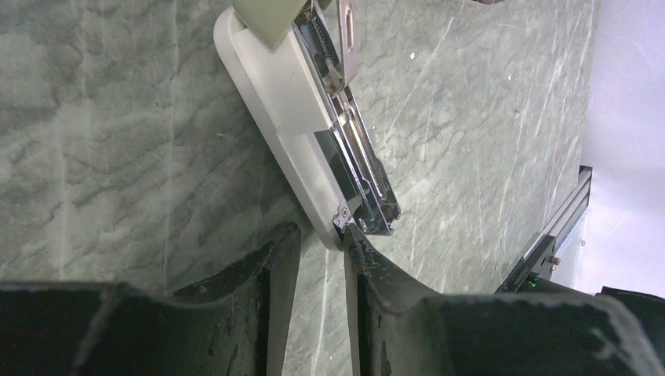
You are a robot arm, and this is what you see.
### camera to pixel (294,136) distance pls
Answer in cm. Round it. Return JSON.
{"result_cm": 12}

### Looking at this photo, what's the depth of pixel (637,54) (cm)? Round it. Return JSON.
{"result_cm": 44}

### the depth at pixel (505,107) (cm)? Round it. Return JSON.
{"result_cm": 28}

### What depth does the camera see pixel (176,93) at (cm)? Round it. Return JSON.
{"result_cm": 11}

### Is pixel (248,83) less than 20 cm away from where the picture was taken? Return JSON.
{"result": true}

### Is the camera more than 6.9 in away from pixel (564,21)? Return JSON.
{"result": true}

